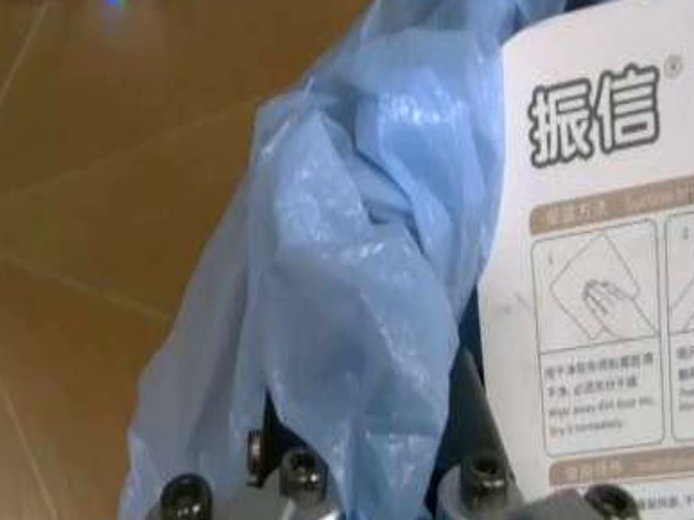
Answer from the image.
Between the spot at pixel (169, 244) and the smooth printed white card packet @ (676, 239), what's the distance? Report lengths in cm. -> Close to 32.9 cm.
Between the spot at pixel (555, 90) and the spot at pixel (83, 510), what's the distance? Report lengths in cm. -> Close to 29.2 cm.
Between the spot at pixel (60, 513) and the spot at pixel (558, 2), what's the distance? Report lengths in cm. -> Close to 29.7 cm.
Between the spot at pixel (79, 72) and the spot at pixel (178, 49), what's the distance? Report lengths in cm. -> Close to 7.7 cm.
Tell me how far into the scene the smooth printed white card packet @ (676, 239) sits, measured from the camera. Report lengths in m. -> Roughly 0.110 m from the viewpoint.
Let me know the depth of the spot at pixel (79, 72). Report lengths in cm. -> Depth: 41.6 cm.
